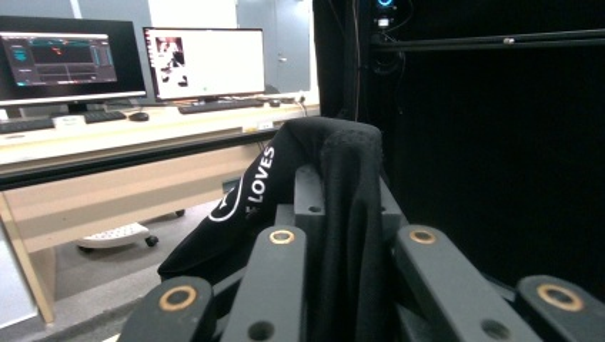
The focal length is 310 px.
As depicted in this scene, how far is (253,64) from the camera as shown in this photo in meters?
1.797

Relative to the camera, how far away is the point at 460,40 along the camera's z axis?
1.149 meters

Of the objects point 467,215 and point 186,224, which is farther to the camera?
point 186,224

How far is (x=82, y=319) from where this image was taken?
4.125 ft

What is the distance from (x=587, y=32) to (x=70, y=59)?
1.877m

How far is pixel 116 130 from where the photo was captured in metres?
1.193

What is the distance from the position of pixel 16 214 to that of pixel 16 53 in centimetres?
66.9

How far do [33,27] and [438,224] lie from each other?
194.9 centimetres

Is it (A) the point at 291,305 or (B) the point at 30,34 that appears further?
(B) the point at 30,34

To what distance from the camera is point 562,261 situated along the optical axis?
104.2cm

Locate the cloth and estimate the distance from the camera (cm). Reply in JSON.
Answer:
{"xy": [343, 214], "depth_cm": 8.2}

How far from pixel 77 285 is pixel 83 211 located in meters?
0.475

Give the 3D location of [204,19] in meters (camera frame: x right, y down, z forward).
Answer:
(-1.251, -1.938, 3.928)

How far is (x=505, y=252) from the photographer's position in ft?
3.932

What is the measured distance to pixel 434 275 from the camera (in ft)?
0.196

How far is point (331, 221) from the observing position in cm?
8.1

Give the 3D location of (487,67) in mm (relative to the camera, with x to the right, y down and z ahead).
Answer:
(673, -378, 1122)
